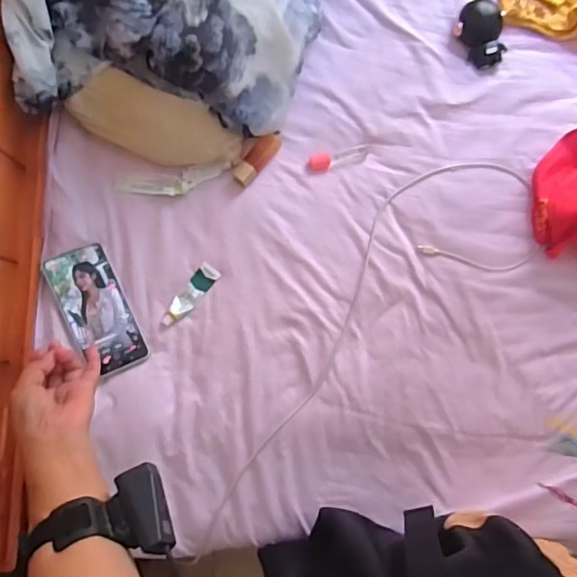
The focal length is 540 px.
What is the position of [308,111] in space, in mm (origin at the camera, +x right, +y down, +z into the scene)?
(30, -248, 763)

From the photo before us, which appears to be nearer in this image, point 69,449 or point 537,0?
point 69,449

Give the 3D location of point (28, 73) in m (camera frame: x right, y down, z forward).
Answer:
(-0.285, -0.236, 0.617)

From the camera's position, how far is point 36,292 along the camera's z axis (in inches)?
27.28

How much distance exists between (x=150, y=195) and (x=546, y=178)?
542 mm

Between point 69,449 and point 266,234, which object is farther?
point 266,234

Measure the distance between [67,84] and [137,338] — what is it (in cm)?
32.1

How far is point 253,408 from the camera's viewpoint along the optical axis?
71.7 cm

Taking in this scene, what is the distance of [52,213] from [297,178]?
31.7 centimetres

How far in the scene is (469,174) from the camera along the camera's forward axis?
77.4 cm

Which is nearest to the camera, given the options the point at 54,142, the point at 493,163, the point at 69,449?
the point at 69,449

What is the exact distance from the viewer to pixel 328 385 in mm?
733

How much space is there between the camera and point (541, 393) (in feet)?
2.452

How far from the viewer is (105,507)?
44.9 cm

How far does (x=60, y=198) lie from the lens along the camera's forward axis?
2.313 ft

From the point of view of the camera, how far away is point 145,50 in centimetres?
65.0

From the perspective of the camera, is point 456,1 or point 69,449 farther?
point 456,1

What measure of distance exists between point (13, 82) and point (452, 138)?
564mm

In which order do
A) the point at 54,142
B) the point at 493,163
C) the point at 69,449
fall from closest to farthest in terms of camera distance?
the point at 69,449 < the point at 54,142 < the point at 493,163

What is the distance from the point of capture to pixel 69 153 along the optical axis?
70.5 cm

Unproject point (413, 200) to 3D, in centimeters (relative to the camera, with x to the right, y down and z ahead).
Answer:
(17.8, -12.4, 75.8)

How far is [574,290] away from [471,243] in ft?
0.556

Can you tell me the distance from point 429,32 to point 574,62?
0.714ft
